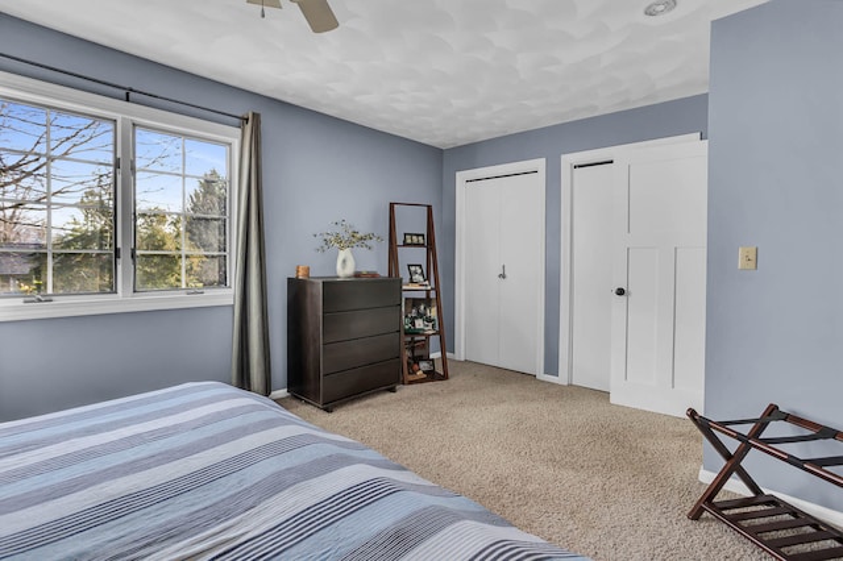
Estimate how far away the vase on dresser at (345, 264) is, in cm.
365.9
